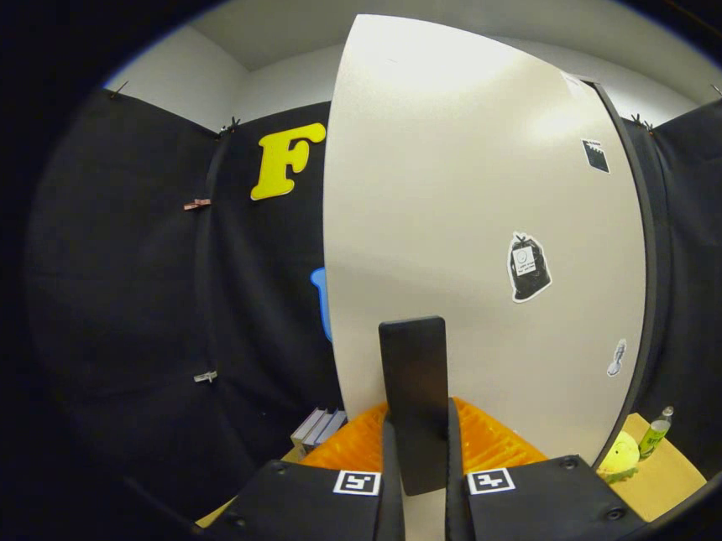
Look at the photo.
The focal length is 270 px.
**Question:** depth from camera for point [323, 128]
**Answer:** ~0.845 m

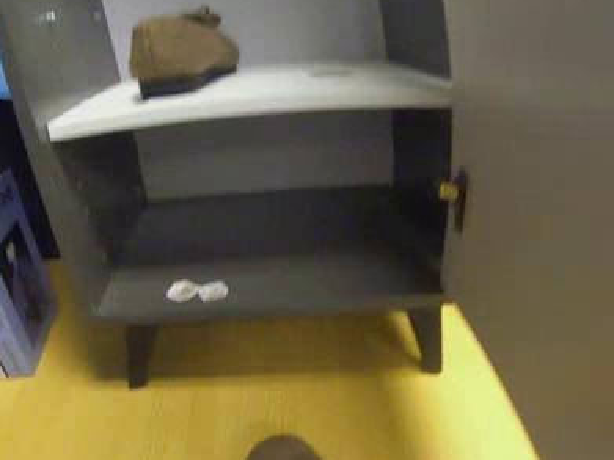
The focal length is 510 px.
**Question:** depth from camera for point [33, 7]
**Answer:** ~0.372 m

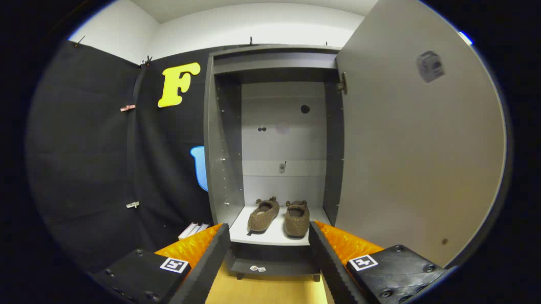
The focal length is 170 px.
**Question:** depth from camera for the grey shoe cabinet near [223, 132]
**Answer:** ~0.515 m

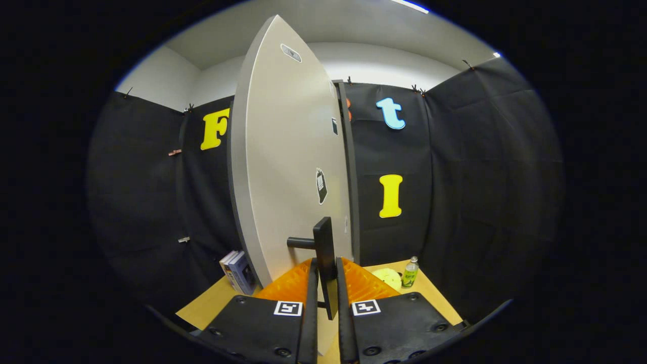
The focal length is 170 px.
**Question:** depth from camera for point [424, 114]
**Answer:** ~0.946 m

